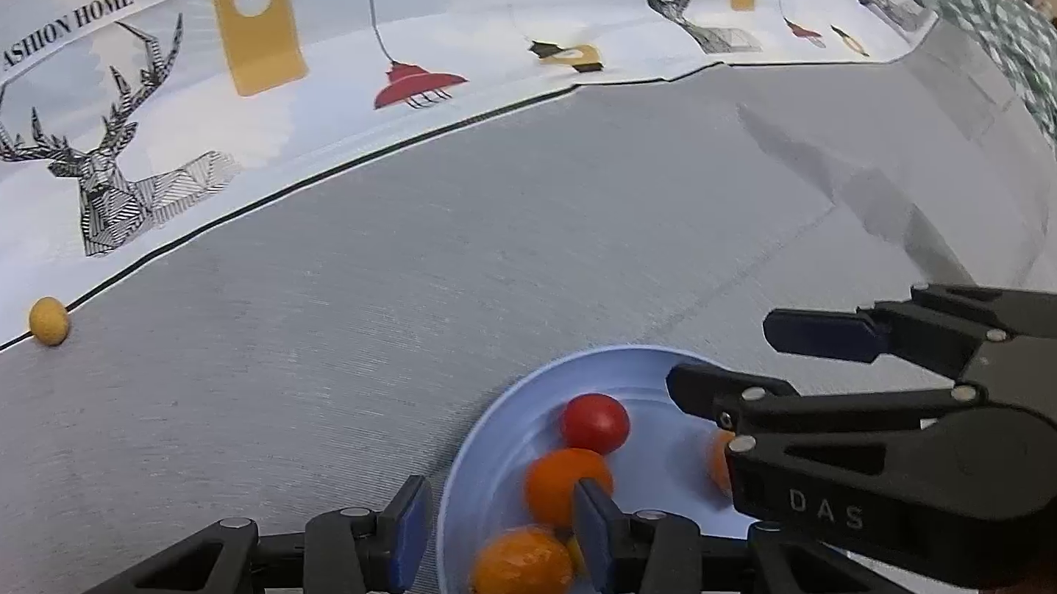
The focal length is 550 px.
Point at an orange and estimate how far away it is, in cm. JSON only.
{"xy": [550, 481], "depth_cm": 22.1}
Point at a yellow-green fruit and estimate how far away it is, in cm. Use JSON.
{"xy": [48, 315], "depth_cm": 23.1}
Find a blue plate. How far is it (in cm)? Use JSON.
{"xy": [660, 467], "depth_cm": 25.8}
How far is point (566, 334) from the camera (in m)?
0.294
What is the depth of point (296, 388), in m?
0.258
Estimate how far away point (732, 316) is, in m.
0.319
